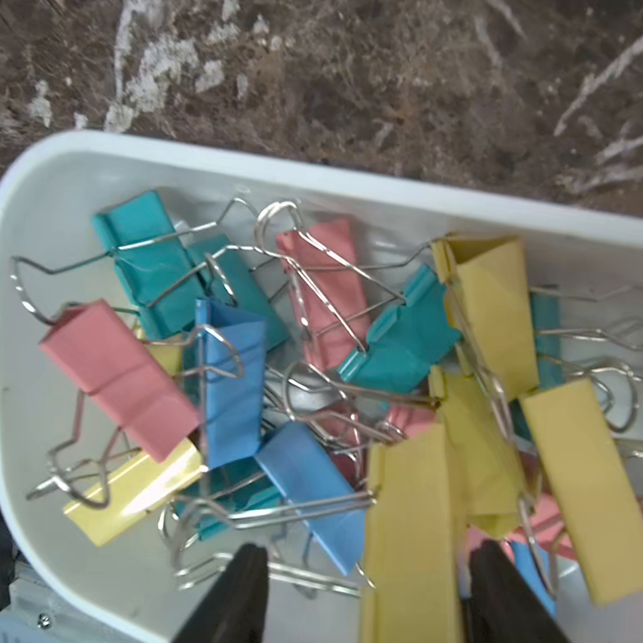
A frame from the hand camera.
From the wrist camera's view, if the gripper slides right, is it moving toward or away from the teal clip at pixel (150, 265)?
(A) away from
(B) toward
Answer: A
Of the gripper's left or right sides in the wrist camera view, which one lacks the yellow clip at pixel (573, 438)?
(A) right
(B) left
Answer: B
To keep a tool well away from the teal clip at pixel (150, 265), on which side of the yellow clip at pixel (573, 438) should it wait, left or right in the image?
(A) left
(B) right
Answer: B
Would it be a mistake to say the yellow clip at pixel (573, 438) is farther from the camera than the teal clip at pixel (150, 265)?
(A) no
(B) yes
Answer: B
Does reaching the yellow clip at pixel (573, 438) with the camera take a longer move than reaching the blue clip at pixel (409, 338)?
(A) no
(B) yes
Answer: A
In image coordinates where y increases downward, which object has the smaller y value: the yellow clip at pixel (573, 438) or the blue clip at pixel (409, 338)?
(A) the yellow clip
(B) the blue clip
Answer: B
